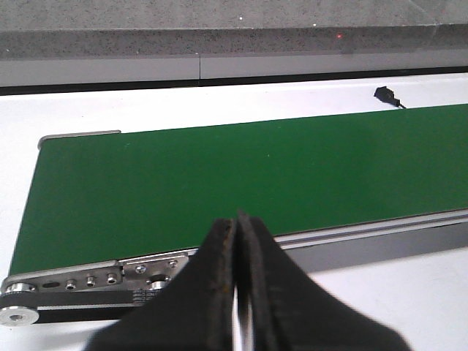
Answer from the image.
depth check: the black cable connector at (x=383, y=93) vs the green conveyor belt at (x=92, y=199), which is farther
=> The black cable connector
